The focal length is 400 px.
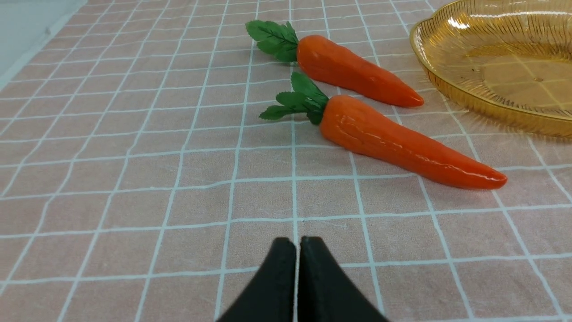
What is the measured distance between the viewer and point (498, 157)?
0.318 m

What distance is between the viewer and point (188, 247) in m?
0.273

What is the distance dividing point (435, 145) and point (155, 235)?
21.2 cm

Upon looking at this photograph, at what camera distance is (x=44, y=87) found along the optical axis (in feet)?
1.474

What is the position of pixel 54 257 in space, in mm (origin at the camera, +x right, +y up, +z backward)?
(-157, -62, -274)

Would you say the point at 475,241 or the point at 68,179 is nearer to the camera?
the point at 475,241

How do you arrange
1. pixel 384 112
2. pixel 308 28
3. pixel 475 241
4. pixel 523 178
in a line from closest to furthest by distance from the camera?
1. pixel 475 241
2. pixel 523 178
3. pixel 384 112
4. pixel 308 28

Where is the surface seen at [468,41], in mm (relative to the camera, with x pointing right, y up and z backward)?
(199, 137, -447)

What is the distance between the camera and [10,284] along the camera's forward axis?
260 millimetres

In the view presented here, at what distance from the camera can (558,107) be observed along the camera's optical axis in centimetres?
36.0

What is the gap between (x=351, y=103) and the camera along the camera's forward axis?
324mm

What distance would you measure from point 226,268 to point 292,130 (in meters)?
0.148

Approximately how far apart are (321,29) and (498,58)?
0.684 feet

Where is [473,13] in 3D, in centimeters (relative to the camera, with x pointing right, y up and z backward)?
(20.4, 16.8, -44.7)

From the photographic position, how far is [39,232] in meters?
0.292

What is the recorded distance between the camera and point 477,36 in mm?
450

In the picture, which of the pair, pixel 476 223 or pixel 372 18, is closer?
pixel 476 223

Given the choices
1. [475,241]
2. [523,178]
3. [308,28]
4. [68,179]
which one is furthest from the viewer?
[308,28]

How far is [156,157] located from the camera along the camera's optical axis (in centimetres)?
34.7

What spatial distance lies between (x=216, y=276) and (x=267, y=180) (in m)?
0.089

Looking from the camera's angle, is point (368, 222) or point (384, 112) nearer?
point (368, 222)

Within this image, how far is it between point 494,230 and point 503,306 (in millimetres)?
56

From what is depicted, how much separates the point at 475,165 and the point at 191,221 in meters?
0.206
